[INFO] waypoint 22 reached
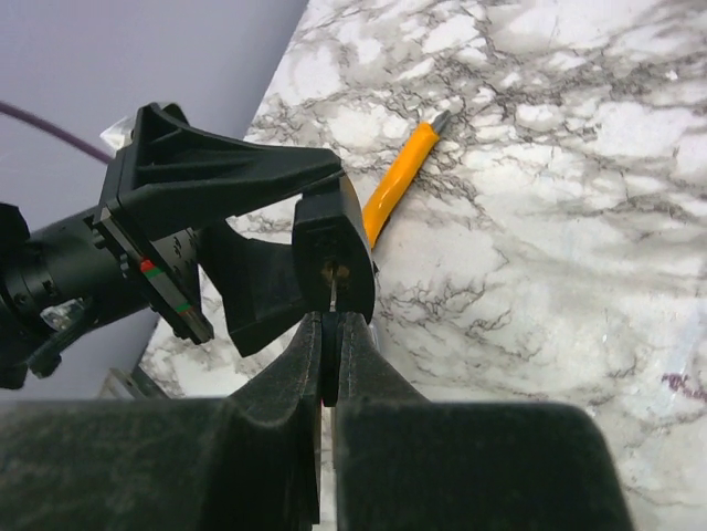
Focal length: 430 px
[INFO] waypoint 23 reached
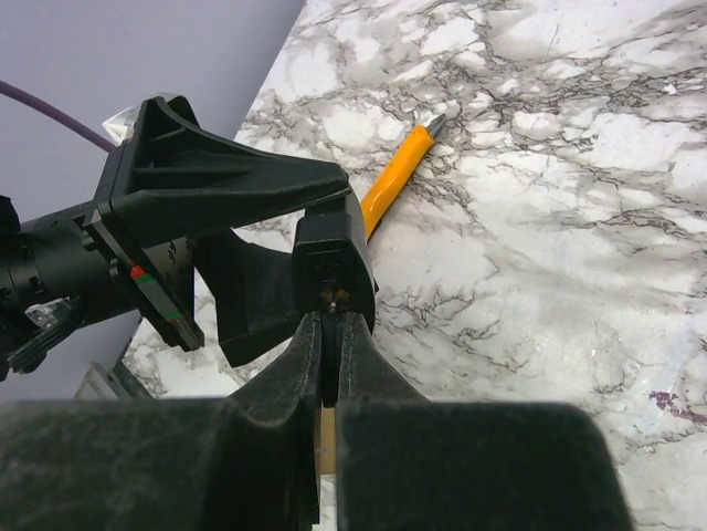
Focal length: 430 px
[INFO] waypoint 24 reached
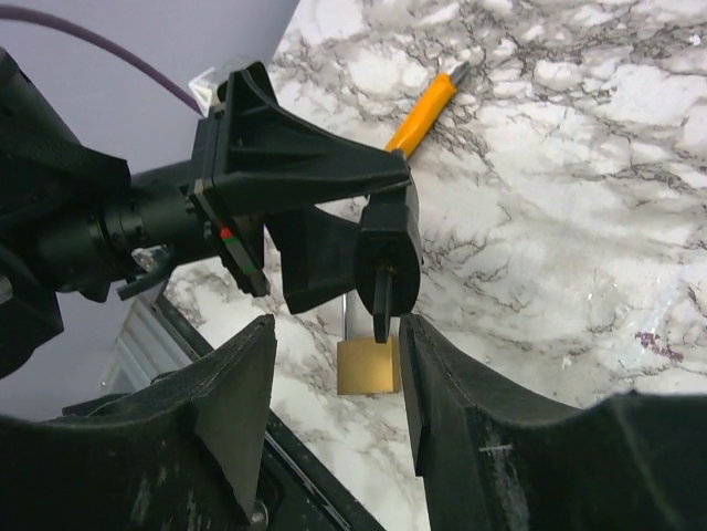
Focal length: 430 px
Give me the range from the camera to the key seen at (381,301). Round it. 19 centimeters
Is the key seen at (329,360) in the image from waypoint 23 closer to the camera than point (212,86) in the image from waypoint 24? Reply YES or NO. YES
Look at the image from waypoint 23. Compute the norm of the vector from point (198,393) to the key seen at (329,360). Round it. 38 centimeters
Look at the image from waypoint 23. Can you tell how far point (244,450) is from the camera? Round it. 4 centimeters
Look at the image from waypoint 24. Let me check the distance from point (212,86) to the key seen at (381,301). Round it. 18 centimeters
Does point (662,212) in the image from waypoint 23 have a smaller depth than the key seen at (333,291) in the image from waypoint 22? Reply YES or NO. NO
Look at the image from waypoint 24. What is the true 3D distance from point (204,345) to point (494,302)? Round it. 35 centimeters
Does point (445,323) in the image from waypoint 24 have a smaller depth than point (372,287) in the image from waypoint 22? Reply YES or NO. NO
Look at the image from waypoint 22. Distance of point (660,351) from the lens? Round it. 24 centimeters
